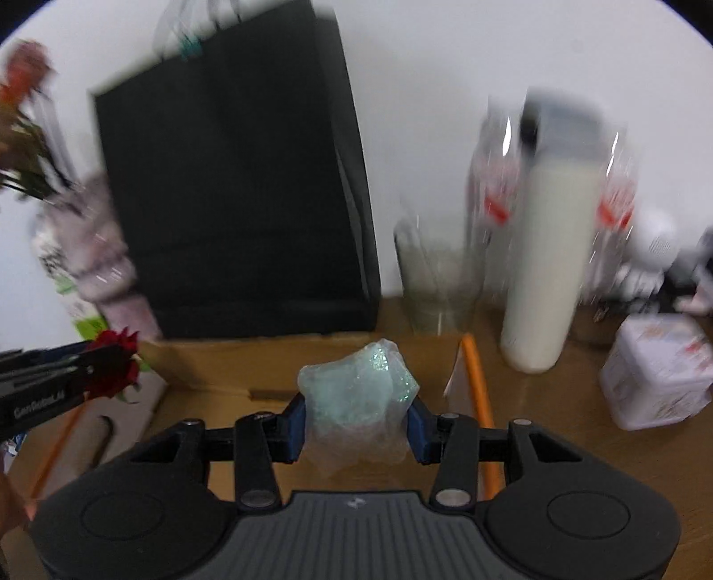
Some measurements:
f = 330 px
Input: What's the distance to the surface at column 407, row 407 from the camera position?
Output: The depth of the surface at column 407, row 407 is 118 mm.
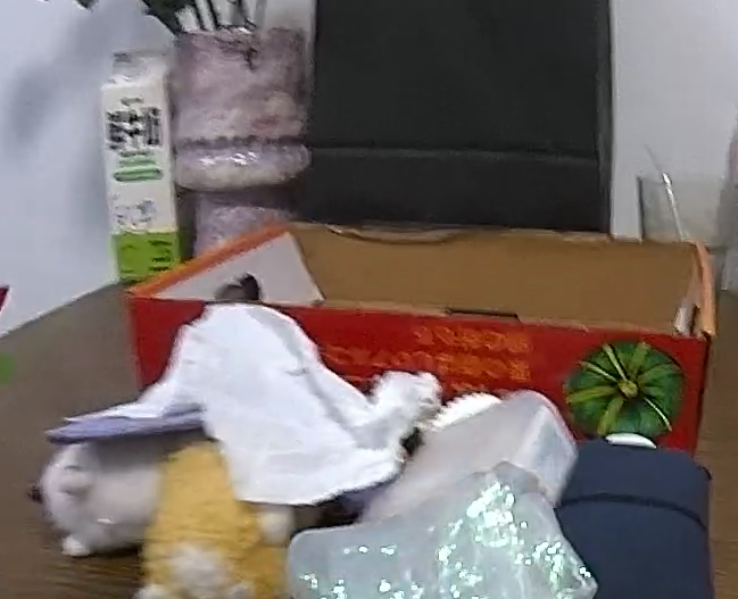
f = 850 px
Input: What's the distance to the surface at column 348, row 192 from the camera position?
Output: The depth of the surface at column 348, row 192 is 723 mm.
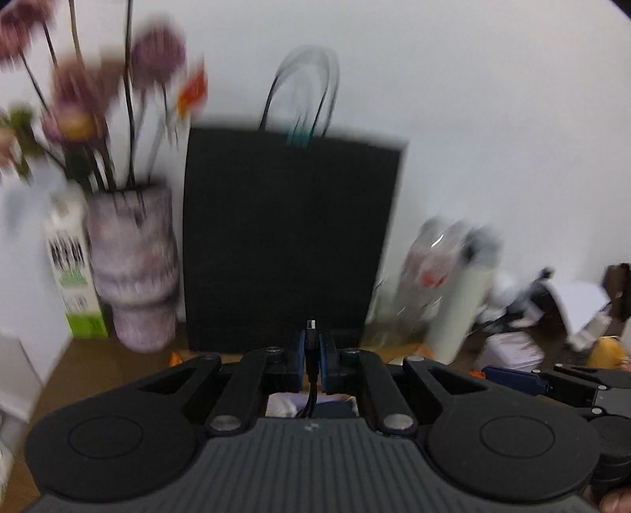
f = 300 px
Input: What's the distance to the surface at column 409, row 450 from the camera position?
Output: The depth of the surface at column 409, row 450 is 49 mm.
